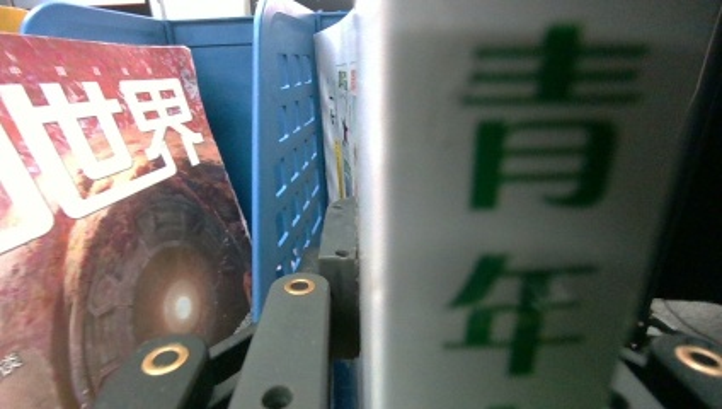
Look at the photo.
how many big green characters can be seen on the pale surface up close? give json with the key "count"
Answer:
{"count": 2}
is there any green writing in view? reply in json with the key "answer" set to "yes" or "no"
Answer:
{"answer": "yes"}
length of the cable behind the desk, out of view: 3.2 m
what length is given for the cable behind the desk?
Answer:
3.2 m
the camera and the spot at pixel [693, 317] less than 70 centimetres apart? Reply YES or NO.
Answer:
NO
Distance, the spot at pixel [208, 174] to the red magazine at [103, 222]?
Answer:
around 6.5 centimetres
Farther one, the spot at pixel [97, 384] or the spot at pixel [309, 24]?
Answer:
the spot at pixel [309, 24]
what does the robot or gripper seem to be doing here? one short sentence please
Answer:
it seems to be handling a book or magazine near a blue file holder.
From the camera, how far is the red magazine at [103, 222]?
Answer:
around 12.1 centimetres
